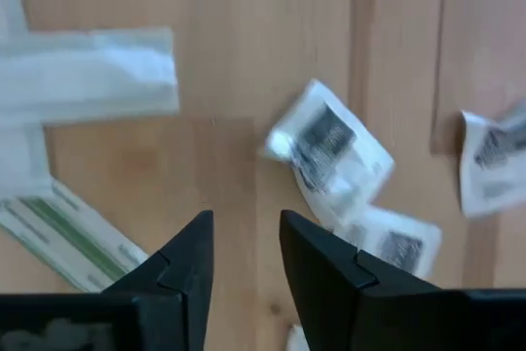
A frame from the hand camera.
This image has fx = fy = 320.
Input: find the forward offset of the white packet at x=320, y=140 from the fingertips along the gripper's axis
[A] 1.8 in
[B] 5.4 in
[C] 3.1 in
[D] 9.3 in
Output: A
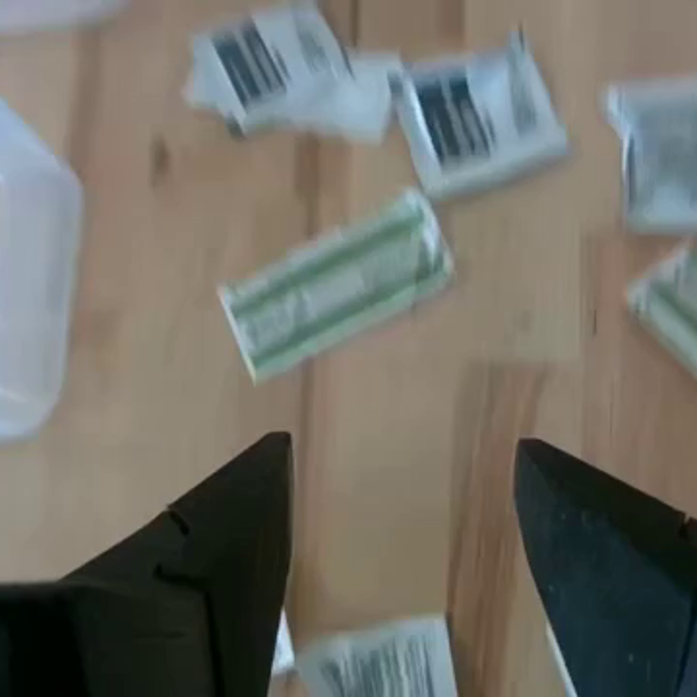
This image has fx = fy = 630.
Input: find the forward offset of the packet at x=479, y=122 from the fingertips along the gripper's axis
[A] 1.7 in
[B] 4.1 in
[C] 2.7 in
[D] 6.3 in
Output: D
